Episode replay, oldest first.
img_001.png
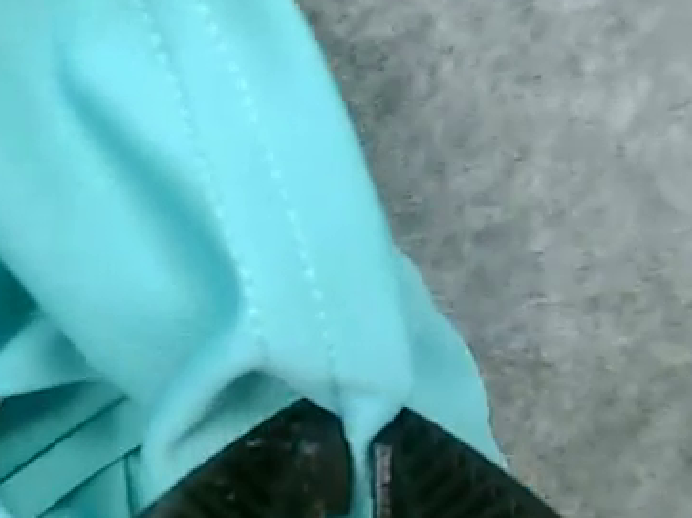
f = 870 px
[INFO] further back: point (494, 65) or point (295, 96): point (494, 65)
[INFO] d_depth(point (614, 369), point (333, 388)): 64 millimeters
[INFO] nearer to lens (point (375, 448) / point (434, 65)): point (375, 448)
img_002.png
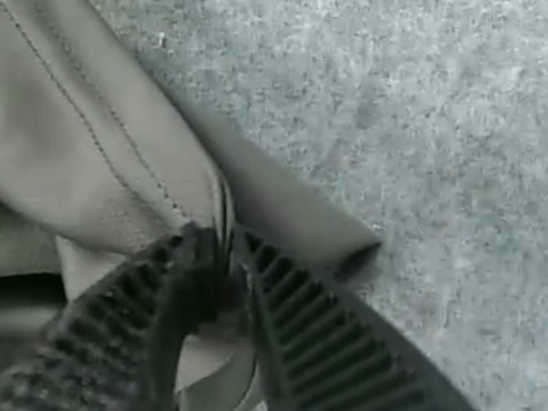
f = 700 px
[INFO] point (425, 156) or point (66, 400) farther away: point (425, 156)
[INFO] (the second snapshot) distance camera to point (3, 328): 159 millimeters
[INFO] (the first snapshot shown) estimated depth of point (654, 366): 194 millimeters
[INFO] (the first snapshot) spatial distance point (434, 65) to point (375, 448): 81 millimeters
